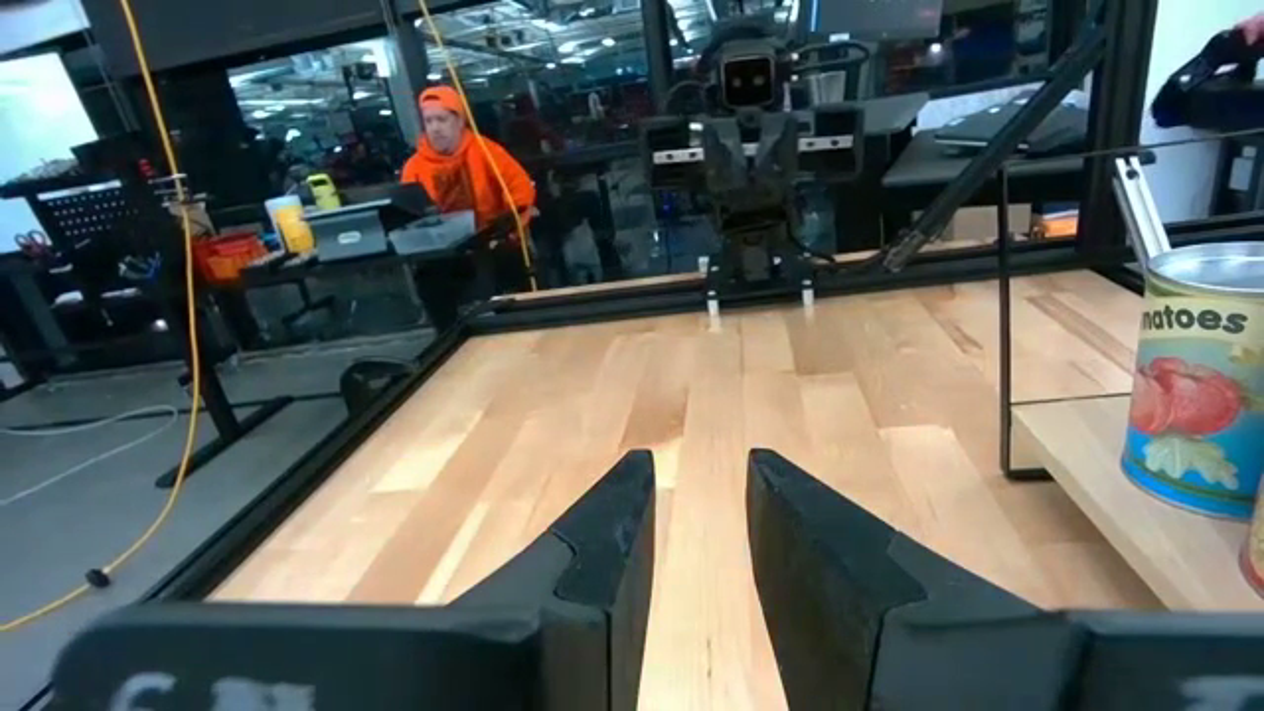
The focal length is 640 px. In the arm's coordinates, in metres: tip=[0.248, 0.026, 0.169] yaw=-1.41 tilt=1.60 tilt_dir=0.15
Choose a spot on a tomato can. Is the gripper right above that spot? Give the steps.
Tomato can: pixel (1193, 395)
Where the gripper would land: below the image
Error right in the image ≈ 0.202 m
Error up in the image ≈ 0.135 m
Image right, in the arm's axes = (cos(yaw), sin(yaw)) = (cos(-1.41), sin(-1.41)) = (0.160, -0.987)
Image up, in the arm's axes = (-sin(yaw), cos(yaw)) = (0.987, 0.160)
Move = error right × image right + error up × image up = 0.202 × (0.160, -0.987) + 0.135 × (0.987, 0.160) = (0.166, -0.178) m
Goal = tip + move = (0.248, 0.026) + (0.166, -0.178) = (0.414, -0.152) m
Distance to move = √(0.166² + (-0.178)²) = 0.243 m
Lined up (within 0.02 m)? 0.243 ≥ 0.02, so no
